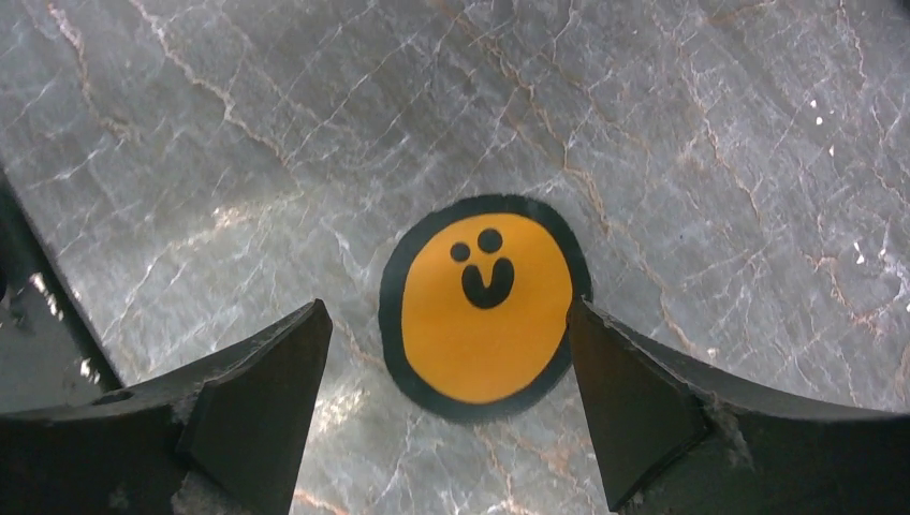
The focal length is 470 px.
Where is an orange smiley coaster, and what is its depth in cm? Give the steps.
Location: (484, 276)
Opposite edges: (468, 199), (502, 415)
Span in pixels = sqrt((502 - 468)^2 + (415 - 199)^2) = 219 px
True span: about 8.7 cm
Depth = focal length * true span / span in pixels = 470 * 8.7 / 219 = 18.7 cm
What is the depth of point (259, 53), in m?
0.168
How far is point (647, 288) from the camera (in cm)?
18.6
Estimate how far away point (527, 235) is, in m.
0.180
